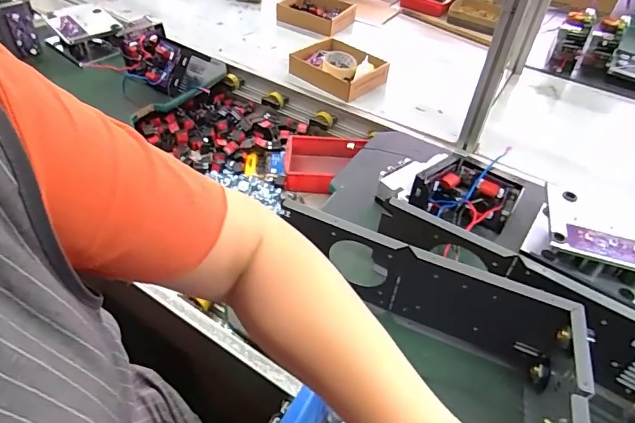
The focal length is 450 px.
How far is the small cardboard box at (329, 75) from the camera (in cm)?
120.2
